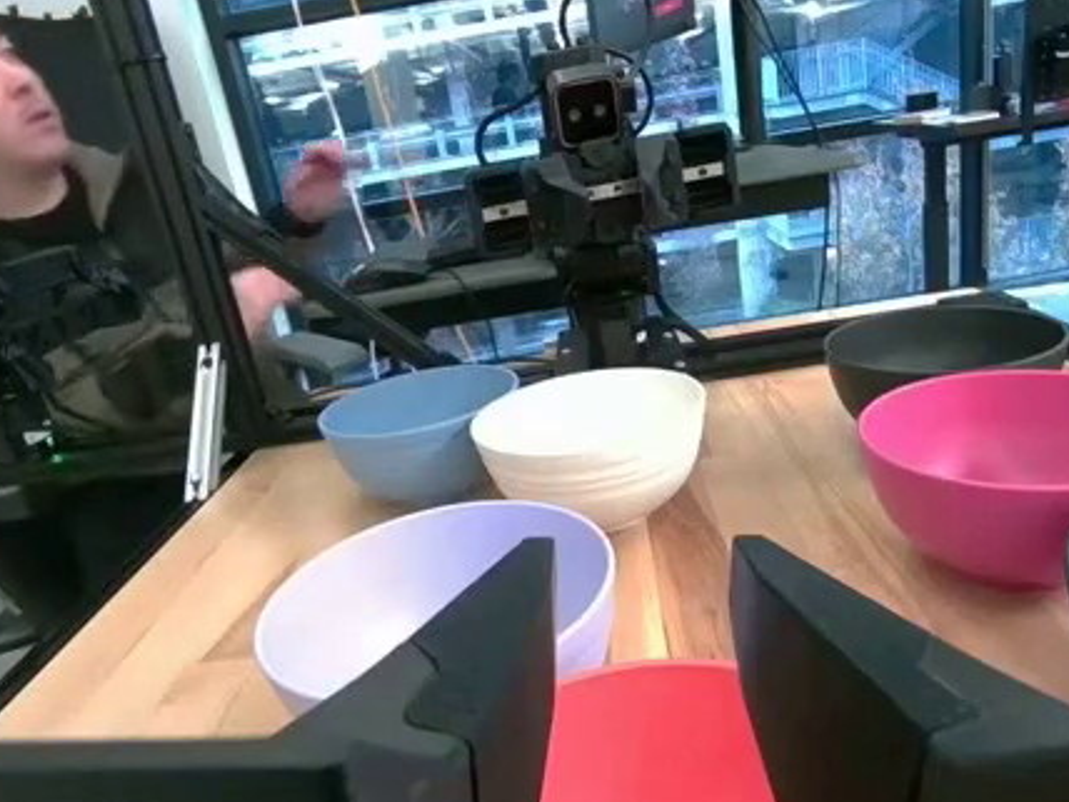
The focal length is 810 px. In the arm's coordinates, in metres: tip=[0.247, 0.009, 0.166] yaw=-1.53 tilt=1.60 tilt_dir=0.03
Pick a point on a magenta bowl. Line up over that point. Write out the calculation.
Magenta bowl: pixel (1002, 450)
Going straight down, the gripper lands: below the picture
Offset right in the picture ≈ 0.221 m
Offset up in the picture ≈ 0.344 m
Picture right, in the arm's axes = (cos(yaw), sin(yaw)) = (cos(-1.53), sin(-1.53)) = (0.041, -0.999)
Picture up, in the arm's axes = (-sin(yaw), cos(yaw)) = (0.999, 0.041)
Move = offset right · picture right + offset up · picture up = 0.221 · (0.041, -0.999) + 0.344 · (0.999, 0.041) = (0.353, -0.207) m
Goal = tip + move = (0.247, 0.009) + (0.353, -0.207) = (0.600, -0.198) m
Distance to move = √(0.353² + (-0.207)²) = 0.409 m
Lined up already (within 0.02 m)? 0.409 ≥ 0.02, so no
